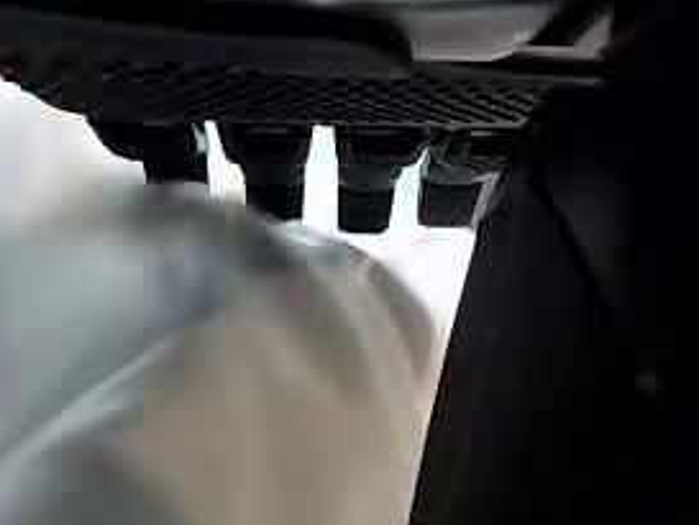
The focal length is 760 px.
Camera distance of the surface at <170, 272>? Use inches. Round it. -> approximately 7 inches
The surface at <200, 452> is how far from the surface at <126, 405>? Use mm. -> approximately 17 millimetres
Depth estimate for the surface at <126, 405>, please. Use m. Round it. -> approximately 0.13 metres
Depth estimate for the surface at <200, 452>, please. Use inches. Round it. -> approximately 5 inches
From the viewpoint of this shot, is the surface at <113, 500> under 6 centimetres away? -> no
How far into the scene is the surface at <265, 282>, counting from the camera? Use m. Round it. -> approximately 0.17 metres
